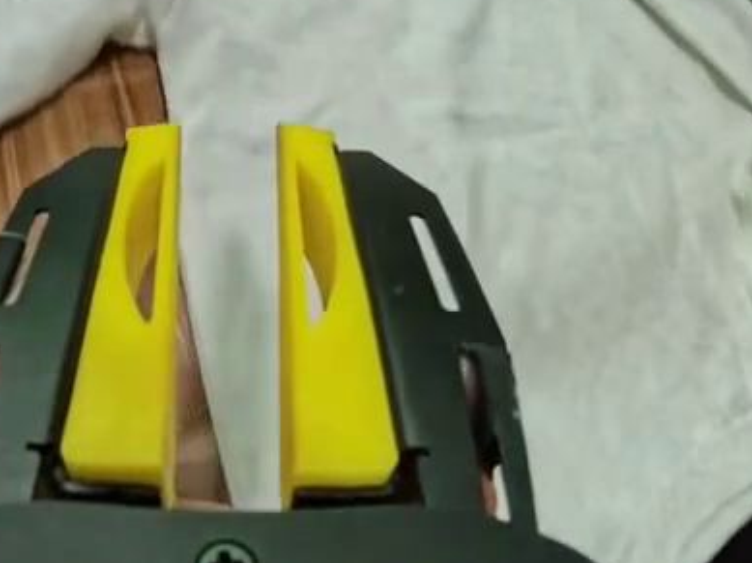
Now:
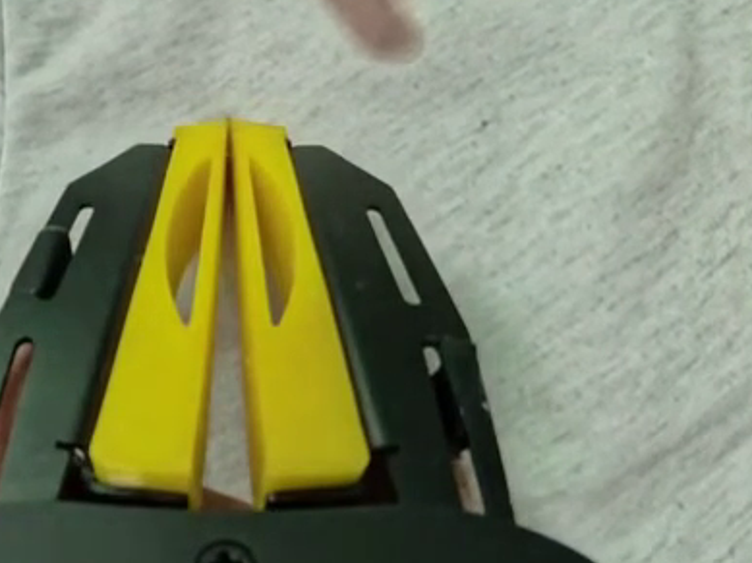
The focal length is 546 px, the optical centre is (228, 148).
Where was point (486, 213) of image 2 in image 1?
[354, 43]
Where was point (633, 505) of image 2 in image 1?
[419, 164]
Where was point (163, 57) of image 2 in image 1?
out of view
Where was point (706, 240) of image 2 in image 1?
[448, 77]
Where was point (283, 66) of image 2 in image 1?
out of view
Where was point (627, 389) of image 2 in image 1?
[412, 118]
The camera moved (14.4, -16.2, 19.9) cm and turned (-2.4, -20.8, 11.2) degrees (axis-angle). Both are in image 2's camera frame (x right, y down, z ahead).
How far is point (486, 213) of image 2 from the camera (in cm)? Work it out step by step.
Match in image 1: (354, 43)
Lens distortion: too large to triangulate
Estimated depth ≈ 18.0 cm
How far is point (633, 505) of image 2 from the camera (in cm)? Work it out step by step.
Match in image 1: (419, 164)
Lens distortion: too large to triangulate
Estimated depth ≈ 12.6 cm
